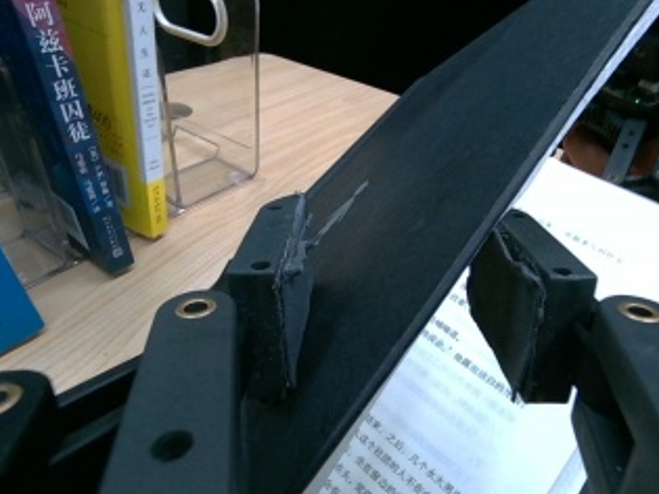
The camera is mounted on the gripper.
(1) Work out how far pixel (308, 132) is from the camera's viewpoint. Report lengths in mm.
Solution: Approx. 469 mm
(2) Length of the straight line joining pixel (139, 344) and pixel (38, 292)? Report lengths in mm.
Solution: Approx. 70 mm
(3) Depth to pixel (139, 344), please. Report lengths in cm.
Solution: Approx. 23.8 cm
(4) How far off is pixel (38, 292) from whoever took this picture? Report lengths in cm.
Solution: Approx. 25.9 cm
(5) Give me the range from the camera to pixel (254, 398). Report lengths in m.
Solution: Approx. 0.089 m
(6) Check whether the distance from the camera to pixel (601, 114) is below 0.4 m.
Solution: Yes
